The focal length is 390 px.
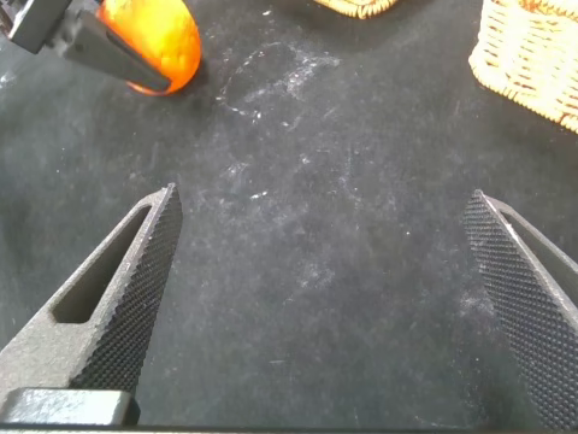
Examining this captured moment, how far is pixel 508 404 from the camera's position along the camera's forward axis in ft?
0.520

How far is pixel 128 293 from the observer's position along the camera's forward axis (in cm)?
8.9

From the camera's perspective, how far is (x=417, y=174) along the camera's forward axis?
0.219m

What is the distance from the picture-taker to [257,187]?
0.821ft

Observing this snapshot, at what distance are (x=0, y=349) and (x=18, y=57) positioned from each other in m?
0.338

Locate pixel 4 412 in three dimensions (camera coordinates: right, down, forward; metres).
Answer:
(-0.046, 0.032, 0.063)

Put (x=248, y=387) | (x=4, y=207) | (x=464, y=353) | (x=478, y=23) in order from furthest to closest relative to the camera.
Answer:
1. (x=4, y=207)
2. (x=478, y=23)
3. (x=248, y=387)
4. (x=464, y=353)

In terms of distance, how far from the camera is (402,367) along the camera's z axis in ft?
0.582

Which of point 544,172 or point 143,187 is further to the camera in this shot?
point 143,187

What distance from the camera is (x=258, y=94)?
289 mm

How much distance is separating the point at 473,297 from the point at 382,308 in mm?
43

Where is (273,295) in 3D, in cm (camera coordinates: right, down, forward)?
(-0.8, 4.3, 21.3)

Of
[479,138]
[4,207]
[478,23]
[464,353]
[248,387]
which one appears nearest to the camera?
[464,353]

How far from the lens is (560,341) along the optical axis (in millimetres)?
84

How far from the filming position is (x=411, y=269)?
196 millimetres

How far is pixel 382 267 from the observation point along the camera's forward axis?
0.201 m

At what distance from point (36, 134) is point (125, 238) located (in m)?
0.326

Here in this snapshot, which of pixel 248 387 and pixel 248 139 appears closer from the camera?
pixel 248 387

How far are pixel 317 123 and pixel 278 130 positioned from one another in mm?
27

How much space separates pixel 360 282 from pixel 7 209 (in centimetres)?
29.7

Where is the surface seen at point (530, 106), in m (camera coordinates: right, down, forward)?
(0.134, -0.061, 0.215)

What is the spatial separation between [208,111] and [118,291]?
233mm

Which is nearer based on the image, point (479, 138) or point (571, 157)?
point (571, 157)
